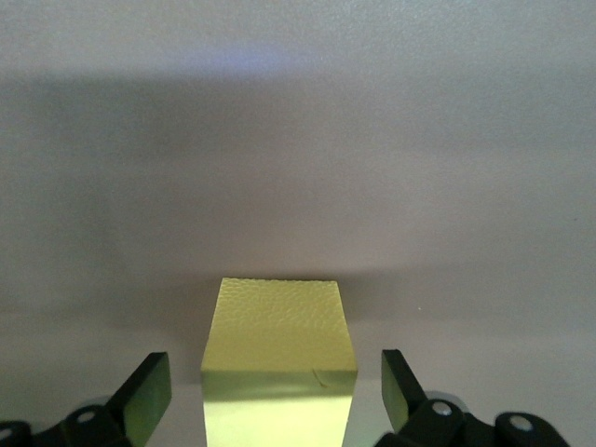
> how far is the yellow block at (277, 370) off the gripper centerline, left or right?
Right: 0.2 centimeters.
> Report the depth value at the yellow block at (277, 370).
13.4 centimeters.
